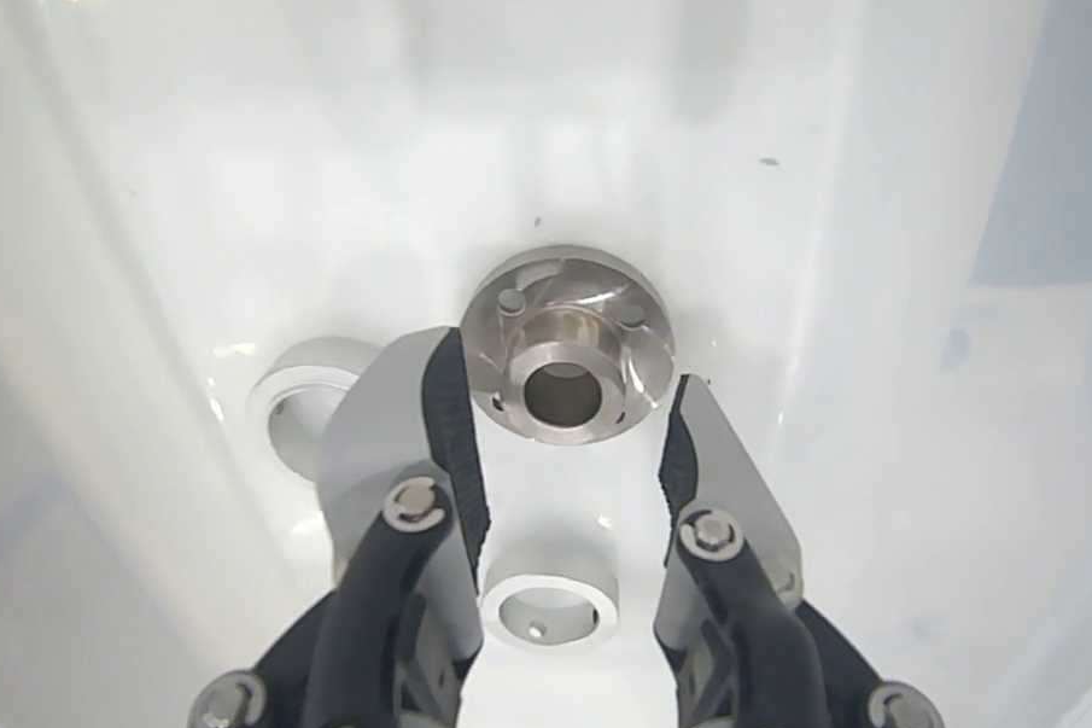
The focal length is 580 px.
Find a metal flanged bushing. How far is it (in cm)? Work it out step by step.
Position in the image: (568, 343)
Endpoints: (551, 249), (585, 443)
Size in the image = √((585 − 551)² + (443 − 249)²) = 197 px
Physical size ≈ 4.6 cm
Depth = focal length × physical size / size in the image = 580 × 4.6 / 197 = 13.5 cm
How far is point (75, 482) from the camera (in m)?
0.200
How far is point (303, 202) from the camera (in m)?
0.136
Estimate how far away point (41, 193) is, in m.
0.139
